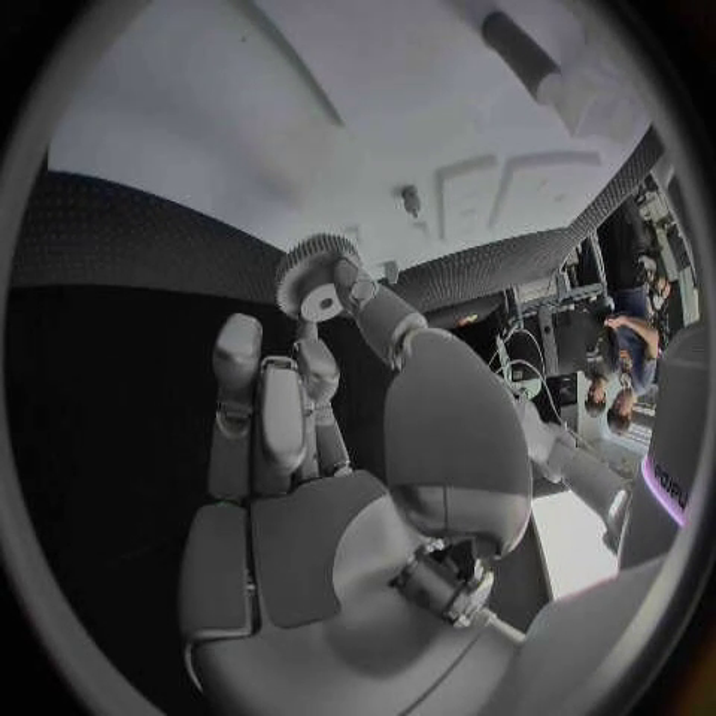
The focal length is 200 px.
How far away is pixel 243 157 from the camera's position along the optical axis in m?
0.087

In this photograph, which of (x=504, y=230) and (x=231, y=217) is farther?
(x=504, y=230)

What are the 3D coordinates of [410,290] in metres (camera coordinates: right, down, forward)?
(0.134, -0.122, 0.438)

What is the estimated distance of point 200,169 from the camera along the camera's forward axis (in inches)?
3.16

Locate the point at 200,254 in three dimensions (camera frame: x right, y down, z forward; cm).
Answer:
(-15.1, -8.2, 15.7)

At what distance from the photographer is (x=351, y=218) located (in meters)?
0.171

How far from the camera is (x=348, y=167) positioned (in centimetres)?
11.6

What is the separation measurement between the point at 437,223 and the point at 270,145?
0.178 metres

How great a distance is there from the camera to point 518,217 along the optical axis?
17.5 centimetres

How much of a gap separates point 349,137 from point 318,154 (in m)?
0.021

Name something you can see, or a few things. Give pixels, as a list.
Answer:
- small toothed gear [315, 278]

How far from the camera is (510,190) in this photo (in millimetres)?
133

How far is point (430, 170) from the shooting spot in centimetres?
12.3

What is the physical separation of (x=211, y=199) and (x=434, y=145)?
0.157 meters

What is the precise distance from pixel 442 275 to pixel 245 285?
14.13 inches

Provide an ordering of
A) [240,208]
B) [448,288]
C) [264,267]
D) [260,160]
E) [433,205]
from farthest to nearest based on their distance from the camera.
[448,288] > [264,267] > [433,205] > [240,208] > [260,160]

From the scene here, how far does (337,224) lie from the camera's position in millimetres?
176
